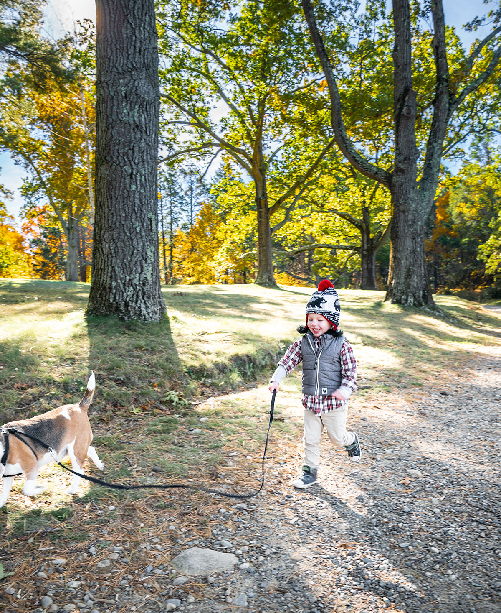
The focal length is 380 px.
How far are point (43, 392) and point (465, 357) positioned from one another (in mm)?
7835

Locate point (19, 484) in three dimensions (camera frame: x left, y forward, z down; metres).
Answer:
(1.97, 3.22, 1.51)

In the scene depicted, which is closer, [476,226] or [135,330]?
[135,330]

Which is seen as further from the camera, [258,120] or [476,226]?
[476,226]

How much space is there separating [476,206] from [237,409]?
31.6 meters

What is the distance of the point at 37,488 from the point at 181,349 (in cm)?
320

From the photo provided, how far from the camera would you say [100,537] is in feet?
8.43

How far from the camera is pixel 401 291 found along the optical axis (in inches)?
476

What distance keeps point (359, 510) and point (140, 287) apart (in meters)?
4.61

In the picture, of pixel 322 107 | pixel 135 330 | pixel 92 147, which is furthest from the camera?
pixel 92 147

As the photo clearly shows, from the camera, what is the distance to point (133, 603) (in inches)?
81.4

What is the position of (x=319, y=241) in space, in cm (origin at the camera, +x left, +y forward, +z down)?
(-551, 3033, -518)

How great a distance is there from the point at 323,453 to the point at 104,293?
13.9 feet

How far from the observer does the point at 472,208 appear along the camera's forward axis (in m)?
29.6

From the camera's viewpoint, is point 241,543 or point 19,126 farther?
point 19,126

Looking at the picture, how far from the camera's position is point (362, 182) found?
18.2m

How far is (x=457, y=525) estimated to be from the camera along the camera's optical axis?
2684mm

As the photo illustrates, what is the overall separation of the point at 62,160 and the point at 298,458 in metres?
21.6

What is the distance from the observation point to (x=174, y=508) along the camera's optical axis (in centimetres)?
294

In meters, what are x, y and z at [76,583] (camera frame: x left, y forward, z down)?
(1.01, 2.19, 1.60)

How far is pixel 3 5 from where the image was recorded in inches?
359

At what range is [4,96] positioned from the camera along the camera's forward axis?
10914mm

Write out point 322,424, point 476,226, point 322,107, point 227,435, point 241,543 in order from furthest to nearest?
1. point 476,226
2. point 322,107
3. point 227,435
4. point 322,424
5. point 241,543
